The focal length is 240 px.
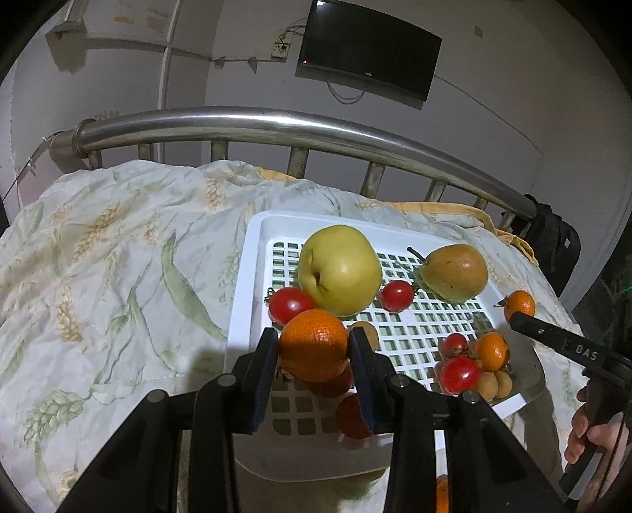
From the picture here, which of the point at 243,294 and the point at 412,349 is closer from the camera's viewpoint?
the point at 243,294

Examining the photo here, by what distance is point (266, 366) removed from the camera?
9.4cm

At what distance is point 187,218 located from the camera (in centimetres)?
26.7

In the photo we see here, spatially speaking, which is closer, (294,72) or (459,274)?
(459,274)

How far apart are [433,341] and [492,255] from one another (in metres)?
0.311

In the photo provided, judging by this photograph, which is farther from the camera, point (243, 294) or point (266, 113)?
point (266, 113)

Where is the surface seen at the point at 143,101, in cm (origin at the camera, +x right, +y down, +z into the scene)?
(-56.8, -57.6, 51.5)

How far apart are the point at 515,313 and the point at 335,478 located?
8.21 inches

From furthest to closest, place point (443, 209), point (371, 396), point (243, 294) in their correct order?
point (443, 209)
point (243, 294)
point (371, 396)

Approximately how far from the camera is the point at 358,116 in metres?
1.182

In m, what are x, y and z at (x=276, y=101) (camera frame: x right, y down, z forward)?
(-0.200, -0.951, 1.099)

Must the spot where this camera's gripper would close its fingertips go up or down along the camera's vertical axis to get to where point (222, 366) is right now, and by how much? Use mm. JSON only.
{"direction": "down", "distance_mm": 33}

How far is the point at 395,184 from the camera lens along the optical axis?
1.394m

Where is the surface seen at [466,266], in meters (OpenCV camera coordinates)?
(0.161, -0.006, 0.218)

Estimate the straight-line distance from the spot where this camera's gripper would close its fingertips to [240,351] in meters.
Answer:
0.046

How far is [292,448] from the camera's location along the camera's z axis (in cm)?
11.8

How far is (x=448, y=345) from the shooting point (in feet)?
0.609

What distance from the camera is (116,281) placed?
17.3cm

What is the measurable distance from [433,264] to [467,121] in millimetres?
1622

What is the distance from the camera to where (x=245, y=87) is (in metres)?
1.020

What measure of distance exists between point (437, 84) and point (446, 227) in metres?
1.302

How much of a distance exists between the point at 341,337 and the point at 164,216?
260 millimetres

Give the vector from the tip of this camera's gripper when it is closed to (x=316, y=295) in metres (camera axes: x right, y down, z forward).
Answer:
(0.004, -0.018, 0.049)

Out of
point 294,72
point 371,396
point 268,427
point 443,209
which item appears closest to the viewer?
point 371,396

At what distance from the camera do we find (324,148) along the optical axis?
357 millimetres

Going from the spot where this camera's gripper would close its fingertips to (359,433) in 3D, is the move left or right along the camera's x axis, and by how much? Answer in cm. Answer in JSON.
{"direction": "right", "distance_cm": 2.7}

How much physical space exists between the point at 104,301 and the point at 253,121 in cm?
31.5
